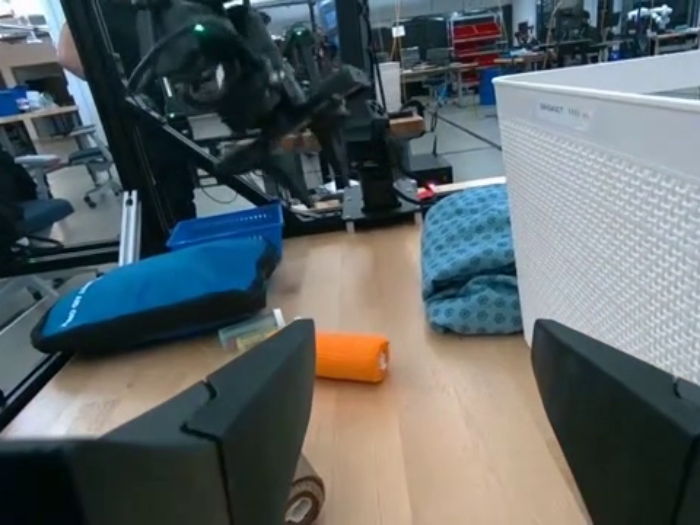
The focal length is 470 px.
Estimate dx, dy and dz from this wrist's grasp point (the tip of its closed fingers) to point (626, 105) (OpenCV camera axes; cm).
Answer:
(8.3, -7.6, 5.7)

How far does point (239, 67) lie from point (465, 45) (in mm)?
5256

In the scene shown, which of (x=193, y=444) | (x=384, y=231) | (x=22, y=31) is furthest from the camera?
(x=22, y=31)

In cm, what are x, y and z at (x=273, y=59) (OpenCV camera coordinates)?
(-7.2, -19.3, 45.2)

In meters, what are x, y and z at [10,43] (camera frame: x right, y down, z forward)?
(-3.133, -2.038, 4.597)

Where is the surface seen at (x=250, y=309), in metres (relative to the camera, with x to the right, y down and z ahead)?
(-0.100, 0.048, 0.487)

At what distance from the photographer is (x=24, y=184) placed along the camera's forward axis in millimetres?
3017

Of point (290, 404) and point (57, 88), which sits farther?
point (57, 88)

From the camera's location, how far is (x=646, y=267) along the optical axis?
0.585ft

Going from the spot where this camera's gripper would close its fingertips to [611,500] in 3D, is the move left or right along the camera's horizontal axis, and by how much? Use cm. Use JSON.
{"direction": "right", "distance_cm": 2.4}

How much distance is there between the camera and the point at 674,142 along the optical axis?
0.471 feet

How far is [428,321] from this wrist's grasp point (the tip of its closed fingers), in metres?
0.360

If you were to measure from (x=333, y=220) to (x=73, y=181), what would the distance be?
452.5 centimetres

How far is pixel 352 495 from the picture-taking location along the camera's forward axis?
0.957 feet

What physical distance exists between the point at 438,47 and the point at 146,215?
497.1 cm

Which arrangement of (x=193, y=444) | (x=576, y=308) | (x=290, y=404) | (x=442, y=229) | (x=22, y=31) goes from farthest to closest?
(x=22, y=31) → (x=442, y=229) → (x=576, y=308) → (x=290, y=404) → (x=193, y=444)

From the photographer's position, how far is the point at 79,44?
0.658m

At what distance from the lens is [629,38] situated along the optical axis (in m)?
4.728

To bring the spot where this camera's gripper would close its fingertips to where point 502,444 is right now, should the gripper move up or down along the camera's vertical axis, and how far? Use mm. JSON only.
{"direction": "down", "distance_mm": 103}

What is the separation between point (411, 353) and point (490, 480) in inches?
5.83

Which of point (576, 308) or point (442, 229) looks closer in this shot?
point (576, 308)

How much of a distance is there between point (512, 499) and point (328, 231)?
53.3 centimetres

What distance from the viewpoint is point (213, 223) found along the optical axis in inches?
28.51

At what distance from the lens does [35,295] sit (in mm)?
3071

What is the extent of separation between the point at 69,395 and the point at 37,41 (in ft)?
18.062

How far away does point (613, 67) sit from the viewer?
1.067ft

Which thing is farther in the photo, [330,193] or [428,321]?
[330,193]
